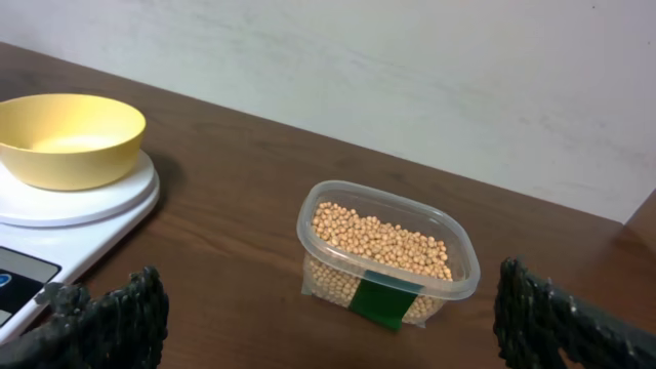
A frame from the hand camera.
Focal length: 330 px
can u tell if the scale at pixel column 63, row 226 is left or right of gripper
left

Along the direction of approach, how far does the scale lie ahead of the tips? A rough figure will do. Don't use digits.
six inches

Fingertips: closer than 30 inches to the bowl at pixel column 72, row 134? (yes/no)
yes

